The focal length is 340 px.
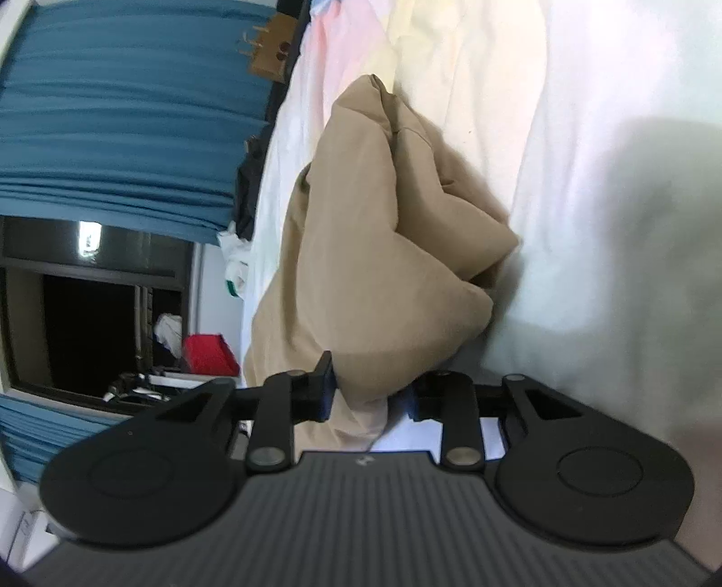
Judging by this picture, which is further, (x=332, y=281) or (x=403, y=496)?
(x=332, y=281)

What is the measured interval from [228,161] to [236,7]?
0.736 meters

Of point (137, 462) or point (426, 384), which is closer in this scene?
point (137, 462)

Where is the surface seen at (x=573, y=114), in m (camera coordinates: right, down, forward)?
(0.063, -0.051, 0.080)

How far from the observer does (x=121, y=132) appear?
1012mm

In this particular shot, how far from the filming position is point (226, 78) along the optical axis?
1118 millimetres

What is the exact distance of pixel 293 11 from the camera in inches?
35.42

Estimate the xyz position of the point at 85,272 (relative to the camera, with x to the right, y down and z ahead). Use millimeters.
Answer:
(-1425, -47, 1246)

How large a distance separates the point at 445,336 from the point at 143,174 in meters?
1.441

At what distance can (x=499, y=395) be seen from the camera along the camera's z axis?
0.082m

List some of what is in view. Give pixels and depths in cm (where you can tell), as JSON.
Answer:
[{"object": "red box", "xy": [208, 352], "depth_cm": 120.1}, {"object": "dark window", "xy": [90, 316]}, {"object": "sheet", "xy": [608, 180]}]

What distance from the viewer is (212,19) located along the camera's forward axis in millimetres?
1001

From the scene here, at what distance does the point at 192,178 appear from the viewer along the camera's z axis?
3.888 feet

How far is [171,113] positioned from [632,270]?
149.2 cm

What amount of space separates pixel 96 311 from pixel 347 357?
202.8 centimetres

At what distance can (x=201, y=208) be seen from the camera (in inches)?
48.78

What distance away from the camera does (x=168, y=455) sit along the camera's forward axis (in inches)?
2.03

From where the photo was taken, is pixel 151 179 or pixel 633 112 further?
pixel 151 179
